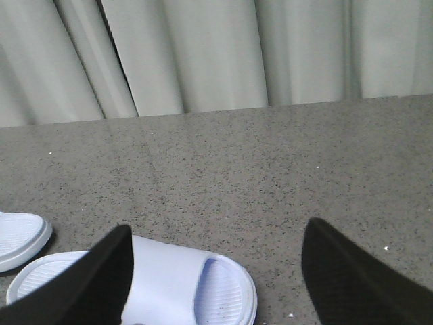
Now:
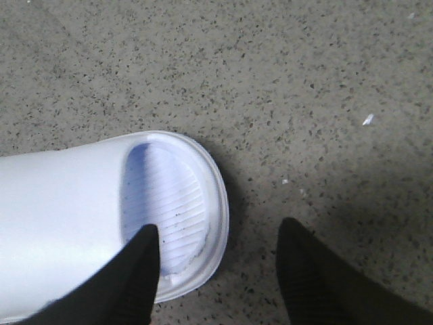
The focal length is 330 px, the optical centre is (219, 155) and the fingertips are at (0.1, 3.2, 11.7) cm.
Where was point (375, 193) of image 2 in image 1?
out of view
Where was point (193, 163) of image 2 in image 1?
[241, 279]
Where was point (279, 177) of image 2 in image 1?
[288, 311]
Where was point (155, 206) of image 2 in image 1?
[208, 300]
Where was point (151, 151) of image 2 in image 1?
[215, 265]
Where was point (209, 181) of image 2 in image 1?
[249, 292]
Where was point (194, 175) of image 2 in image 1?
[239, 286]
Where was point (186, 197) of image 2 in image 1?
[230, 299]
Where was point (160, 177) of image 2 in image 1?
[216, 283]
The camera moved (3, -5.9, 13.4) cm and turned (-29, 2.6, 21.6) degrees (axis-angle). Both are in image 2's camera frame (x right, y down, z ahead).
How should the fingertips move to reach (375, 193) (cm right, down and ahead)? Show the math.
Same point in image 1: out of view, so can't triangulate
Depth ≈ 16.2 cm
Right of the camera = (x - centre x) × depth / focal length = (375 - 219) × 16.2 / 330 = 7.7 cm
Down from the camera = (y - centre y) × depth / focal length = (193 - 155) × 16.2 / 330 = 1.9 cm
Offset = (right, down, depth) - fingertips = (7.7, 1.9, 16.2) - (0.1, 3.2, 11.7) = (7.6, -1.3, 4.5) cm
Would closing now pinch that exact spot? no
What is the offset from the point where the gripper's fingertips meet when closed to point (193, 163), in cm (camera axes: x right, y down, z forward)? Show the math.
Same point in image 1: (241, 279)
Lens distortion: small
Without the rotation = (241, 279) rotated by (29, -2.6, -21.6) degrees = (236, 97)
Shift in y = 97 - 163 = -66 px
Pixels from centre = 97 - 155 = -58 px
Depth = (focal length × move down - pixels from centre × move ahead) / shift = (330 × (-5.9) - (-58) × 13.4) / (-66) = (-1947 - (-777.2)) / (-66) = -1169.8 / (-66) = 17.7 cm
Right of the camera = (x - centre x) × depth / focal length = (193 - 219) × 17.7 / 330 = -1.4 cm
Down from the camera = (y - centre y) × depth / focal length = (163 - 155) × 17.7 / 330 = 0.4 cm
Offset = (right, down, depth) - fingertips = (-1.4, 0.4, 17.7) - (0.1, 3.2, 11.7) = (-1.5, -2.8, 6.0) cm
Would closing now pinch that exact spot? no
